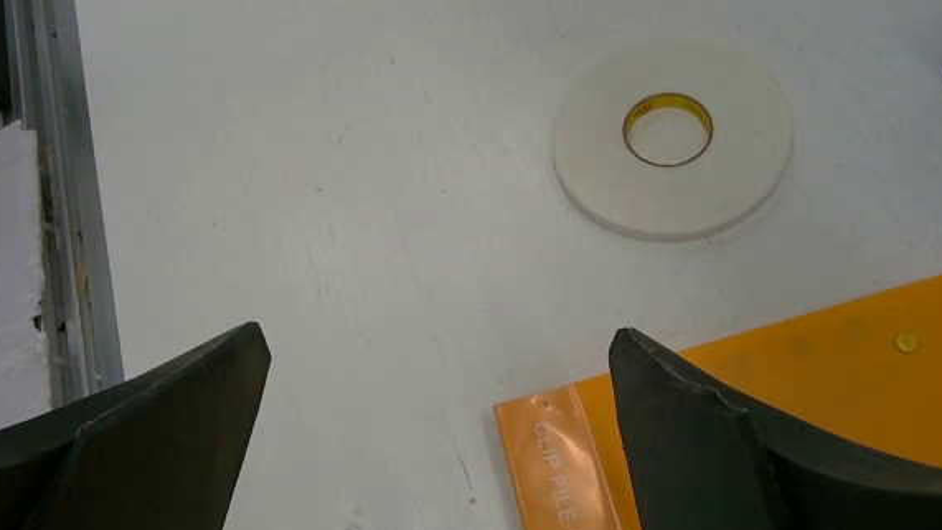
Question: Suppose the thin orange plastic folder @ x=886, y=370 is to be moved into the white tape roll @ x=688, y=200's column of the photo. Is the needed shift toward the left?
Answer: yes

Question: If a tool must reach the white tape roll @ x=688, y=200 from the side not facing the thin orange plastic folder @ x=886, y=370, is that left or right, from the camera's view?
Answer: left

